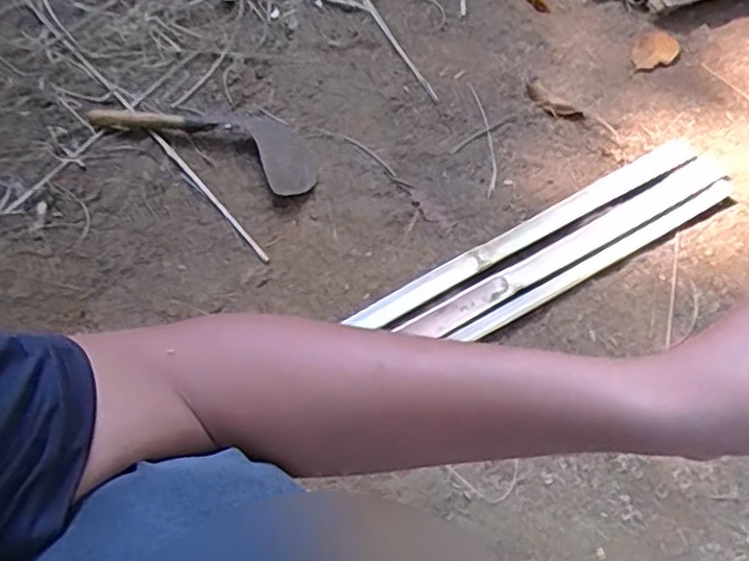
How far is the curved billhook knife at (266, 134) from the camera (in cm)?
106.8
